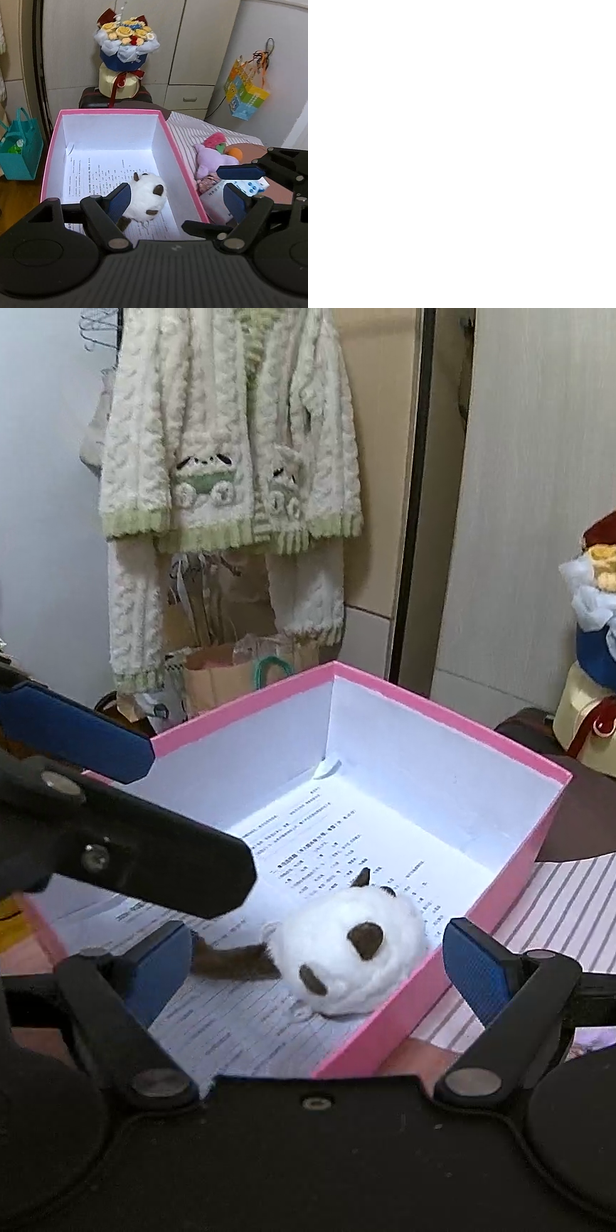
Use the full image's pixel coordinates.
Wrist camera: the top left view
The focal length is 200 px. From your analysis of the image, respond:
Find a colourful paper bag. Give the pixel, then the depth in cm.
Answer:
(245,96), 80.5 cm

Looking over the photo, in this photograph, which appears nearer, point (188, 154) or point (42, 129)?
point (188, 154)

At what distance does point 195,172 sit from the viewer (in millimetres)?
441

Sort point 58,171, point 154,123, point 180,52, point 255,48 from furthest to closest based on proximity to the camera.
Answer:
1. point 180,52
2. point 255,48
3. point 154,123
4. point 58,171

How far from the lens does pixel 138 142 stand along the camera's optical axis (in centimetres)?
44.5

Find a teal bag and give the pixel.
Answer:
[19,152]

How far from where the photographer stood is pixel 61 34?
73.8 centimetres

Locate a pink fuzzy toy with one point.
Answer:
[214, 140]

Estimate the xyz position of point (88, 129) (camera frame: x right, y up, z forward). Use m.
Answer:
(-0.137, 0.050, 0.391)

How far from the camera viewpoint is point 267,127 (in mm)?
838

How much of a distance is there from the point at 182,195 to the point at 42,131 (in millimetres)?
1162

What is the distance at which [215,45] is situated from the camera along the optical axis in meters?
1.01

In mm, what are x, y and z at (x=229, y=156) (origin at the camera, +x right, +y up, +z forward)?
(177, -8, 441)

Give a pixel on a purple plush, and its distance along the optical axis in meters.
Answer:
(212, 162), 0.419 meters

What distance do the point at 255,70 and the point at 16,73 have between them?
4.284 ft

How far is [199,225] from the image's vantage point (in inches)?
6.75

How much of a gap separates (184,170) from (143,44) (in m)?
0.59

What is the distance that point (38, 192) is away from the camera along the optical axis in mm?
1025

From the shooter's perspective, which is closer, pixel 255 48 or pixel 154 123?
pixel 154 123

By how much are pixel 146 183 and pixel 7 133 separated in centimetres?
96.3

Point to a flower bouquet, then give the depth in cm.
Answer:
(125, 57), 66.5 cm

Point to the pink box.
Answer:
[110, 112]

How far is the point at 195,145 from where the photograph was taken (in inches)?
18.94
